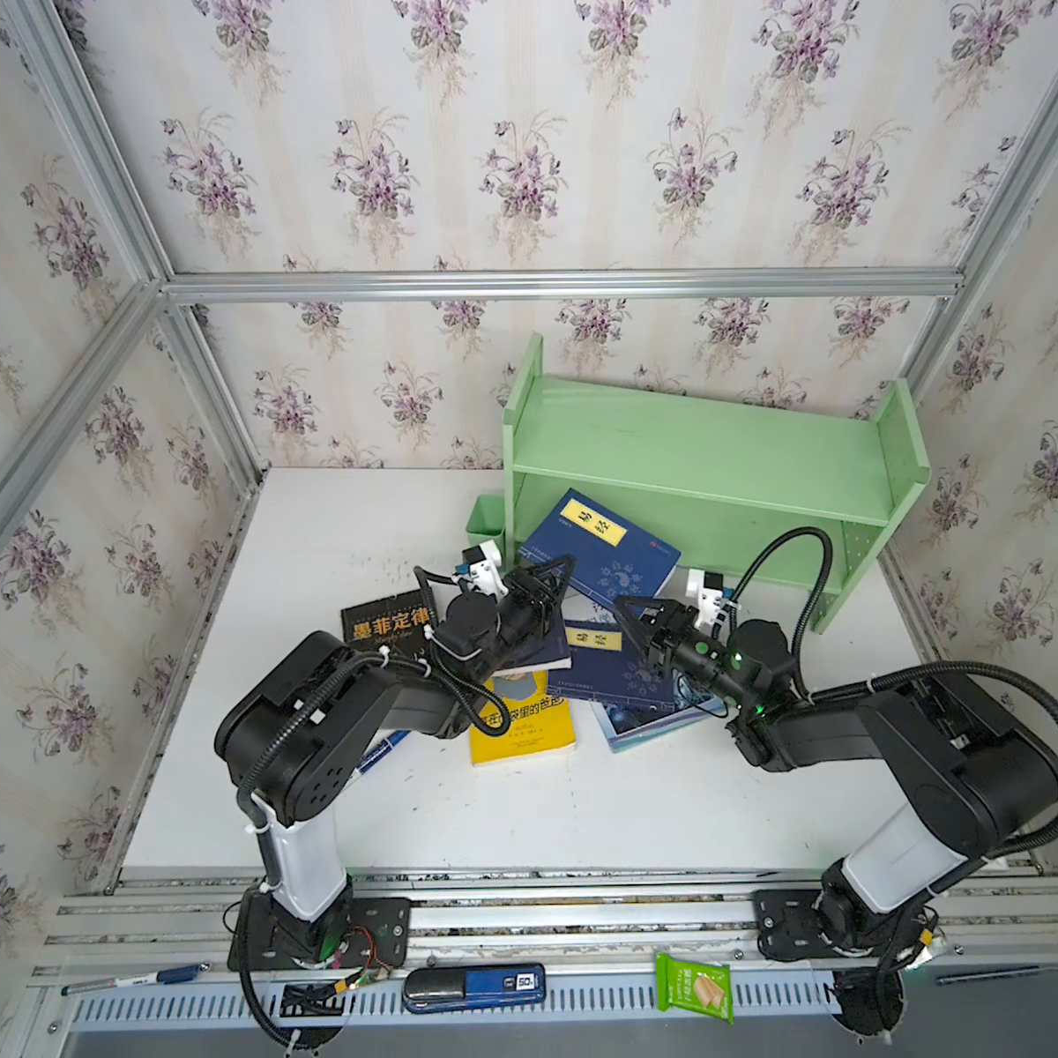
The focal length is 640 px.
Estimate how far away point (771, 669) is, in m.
0.682
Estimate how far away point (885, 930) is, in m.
0.691
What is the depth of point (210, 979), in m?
0.714
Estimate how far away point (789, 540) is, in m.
0.807
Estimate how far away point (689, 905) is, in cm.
77.9
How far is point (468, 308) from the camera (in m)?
1.068
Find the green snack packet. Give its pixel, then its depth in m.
(705, 988), 0.700 m
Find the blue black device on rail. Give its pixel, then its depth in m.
(432, 987), 0.661 m
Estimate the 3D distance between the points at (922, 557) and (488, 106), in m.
0.992
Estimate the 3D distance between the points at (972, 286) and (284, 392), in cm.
114.4
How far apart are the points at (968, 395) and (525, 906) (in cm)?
99.1
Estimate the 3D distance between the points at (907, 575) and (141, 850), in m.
1.252
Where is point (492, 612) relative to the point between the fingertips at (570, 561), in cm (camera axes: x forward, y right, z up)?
-15.8, -9.4, -5.0
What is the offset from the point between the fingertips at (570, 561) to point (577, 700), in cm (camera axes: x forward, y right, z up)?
4.6, 1.1, -20.0
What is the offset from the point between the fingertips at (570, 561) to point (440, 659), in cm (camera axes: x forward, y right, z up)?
-14.8, -15.3, -10.3
